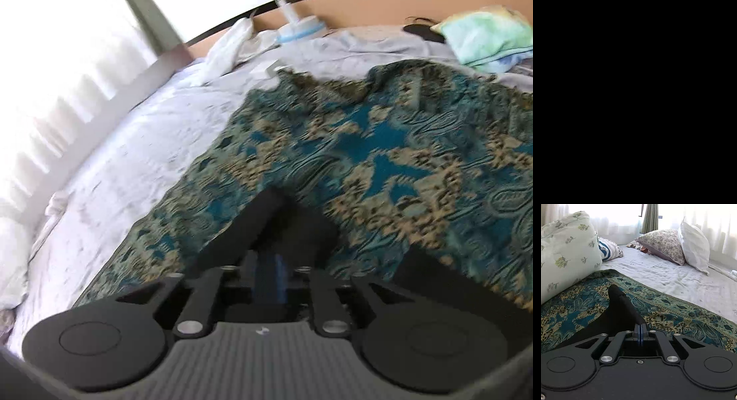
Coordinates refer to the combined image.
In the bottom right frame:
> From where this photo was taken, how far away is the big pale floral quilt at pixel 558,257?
0.300 meters
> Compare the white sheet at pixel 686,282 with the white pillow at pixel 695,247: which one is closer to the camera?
The white sheet
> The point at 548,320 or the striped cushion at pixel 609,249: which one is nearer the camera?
The point at 548,320
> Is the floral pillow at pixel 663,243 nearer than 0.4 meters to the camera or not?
No
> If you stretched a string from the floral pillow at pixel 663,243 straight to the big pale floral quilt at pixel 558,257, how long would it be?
0.706 meters
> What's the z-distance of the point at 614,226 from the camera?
1.033 meters
